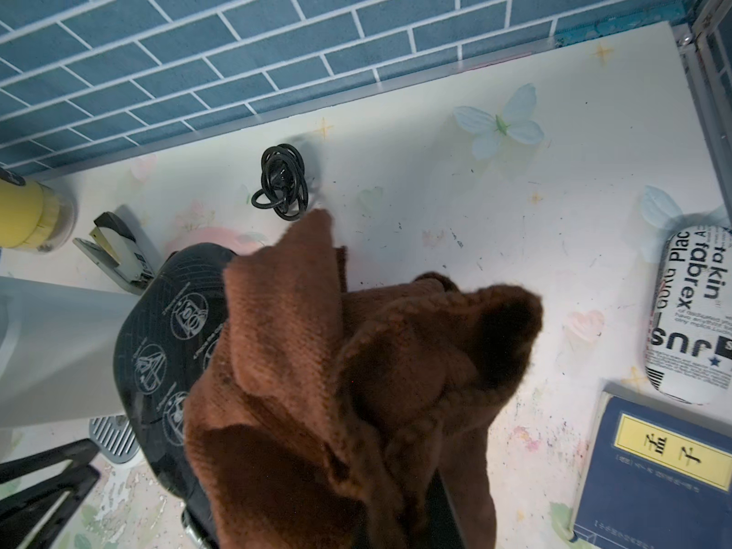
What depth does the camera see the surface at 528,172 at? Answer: 37.1 centimeters from the camera.
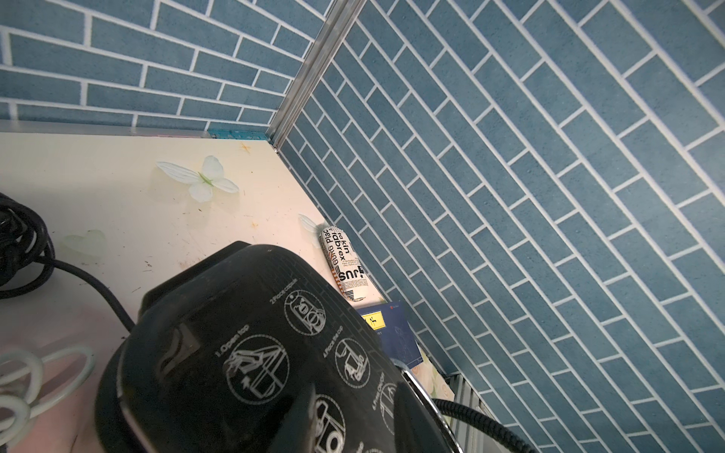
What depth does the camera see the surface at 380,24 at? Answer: 47.2 centimeters from the camera.
